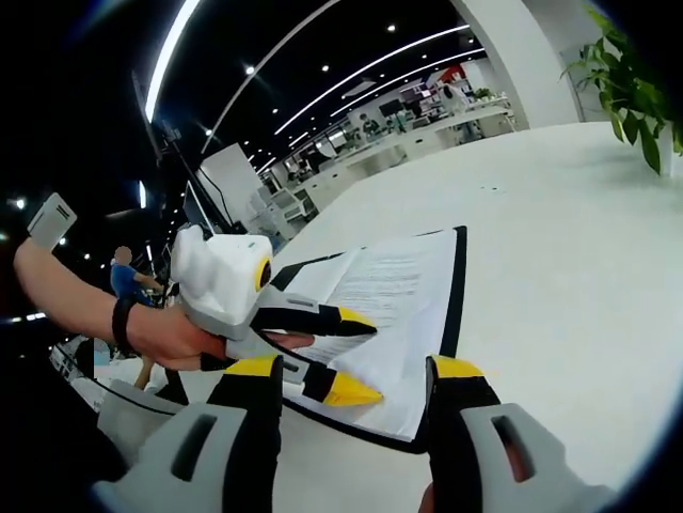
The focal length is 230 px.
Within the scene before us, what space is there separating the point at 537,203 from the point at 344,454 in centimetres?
42.5

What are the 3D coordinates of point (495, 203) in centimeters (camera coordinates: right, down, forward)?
(26.0, -10.3, 33.4)

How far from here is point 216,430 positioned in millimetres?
45

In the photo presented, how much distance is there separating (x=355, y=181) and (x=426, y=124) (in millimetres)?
2015

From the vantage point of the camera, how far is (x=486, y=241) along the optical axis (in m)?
0.277

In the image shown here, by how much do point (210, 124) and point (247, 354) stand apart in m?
4.558

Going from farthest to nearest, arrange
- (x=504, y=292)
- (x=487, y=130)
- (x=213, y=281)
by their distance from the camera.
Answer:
(x=487, y=130)
(x=504, y=292)
(x=213, y=281)

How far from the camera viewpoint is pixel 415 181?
2.180 feet

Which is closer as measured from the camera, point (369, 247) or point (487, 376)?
point (487, 376)

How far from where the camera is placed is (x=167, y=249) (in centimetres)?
119.5

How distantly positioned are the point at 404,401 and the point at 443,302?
0.116 m

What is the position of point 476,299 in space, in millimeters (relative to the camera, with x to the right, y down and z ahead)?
(135, 41, 213)

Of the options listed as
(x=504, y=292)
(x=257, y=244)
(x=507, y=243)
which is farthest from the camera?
(x=507, y=243)

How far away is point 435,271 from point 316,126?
597.3 cm

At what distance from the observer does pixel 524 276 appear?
0.638 feet

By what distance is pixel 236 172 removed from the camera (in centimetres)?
411.7

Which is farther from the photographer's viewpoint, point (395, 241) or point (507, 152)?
point (507, 152)

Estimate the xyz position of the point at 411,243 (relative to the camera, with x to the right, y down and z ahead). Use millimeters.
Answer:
(102, -30, 366)

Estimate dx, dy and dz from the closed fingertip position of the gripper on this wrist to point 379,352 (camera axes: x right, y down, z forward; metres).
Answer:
(0.026, 0.031, 0.091)

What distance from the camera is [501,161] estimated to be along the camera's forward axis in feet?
1.535

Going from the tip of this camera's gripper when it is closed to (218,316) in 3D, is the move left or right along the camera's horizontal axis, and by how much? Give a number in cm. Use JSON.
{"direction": "left", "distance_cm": 9.7}

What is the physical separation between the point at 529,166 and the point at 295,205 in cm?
324.8

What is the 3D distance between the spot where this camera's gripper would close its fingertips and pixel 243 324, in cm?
8.6

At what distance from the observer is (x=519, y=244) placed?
23.3 cm

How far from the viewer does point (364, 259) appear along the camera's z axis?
1.310 feet

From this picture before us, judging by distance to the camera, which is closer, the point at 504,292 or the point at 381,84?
the point at 504,292

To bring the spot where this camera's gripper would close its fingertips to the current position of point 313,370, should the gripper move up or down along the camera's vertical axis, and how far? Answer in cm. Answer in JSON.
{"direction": "down", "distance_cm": 2.3}
